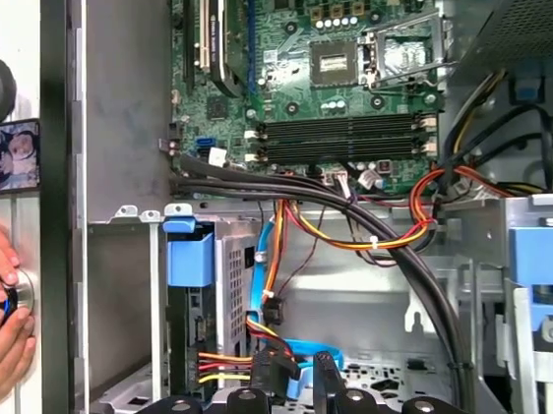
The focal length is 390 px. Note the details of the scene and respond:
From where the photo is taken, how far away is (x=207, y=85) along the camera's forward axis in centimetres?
37.5

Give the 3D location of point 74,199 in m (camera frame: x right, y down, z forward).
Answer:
(-0.120, -0.005, 0.227)

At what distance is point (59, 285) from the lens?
0.725ft

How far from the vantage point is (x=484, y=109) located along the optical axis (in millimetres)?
324

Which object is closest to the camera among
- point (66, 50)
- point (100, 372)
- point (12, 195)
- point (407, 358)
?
point (66, 50)

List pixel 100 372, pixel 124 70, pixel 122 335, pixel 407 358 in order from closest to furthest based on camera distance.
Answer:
pixel 100 372 < pixel 122 335 < pixel 124 70 < pixel 407 358

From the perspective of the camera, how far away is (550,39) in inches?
10.04

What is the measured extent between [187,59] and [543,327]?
0.34 meters

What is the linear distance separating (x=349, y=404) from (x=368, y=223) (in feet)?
0.58

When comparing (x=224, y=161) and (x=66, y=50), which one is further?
(x=224, y=161)

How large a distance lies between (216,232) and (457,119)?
0.731 feet

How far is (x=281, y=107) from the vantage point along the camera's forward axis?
14.08 inches

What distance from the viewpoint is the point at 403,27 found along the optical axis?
33.0cm

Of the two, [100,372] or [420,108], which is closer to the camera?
[100,372]

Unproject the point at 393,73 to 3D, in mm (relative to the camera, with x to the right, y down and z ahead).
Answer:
(99, -114, 334)

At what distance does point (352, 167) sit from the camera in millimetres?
325

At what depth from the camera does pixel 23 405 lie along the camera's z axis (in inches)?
16.85

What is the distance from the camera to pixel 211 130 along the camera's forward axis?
1.219ft

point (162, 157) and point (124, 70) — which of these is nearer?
point (124, 70)

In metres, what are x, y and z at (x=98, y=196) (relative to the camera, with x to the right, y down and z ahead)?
(-0.129, -0.008, 0.280)

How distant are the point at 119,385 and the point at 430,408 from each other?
0.725 ft

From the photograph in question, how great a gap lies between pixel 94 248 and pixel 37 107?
0.26 meters

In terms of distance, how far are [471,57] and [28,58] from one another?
0.46 metres
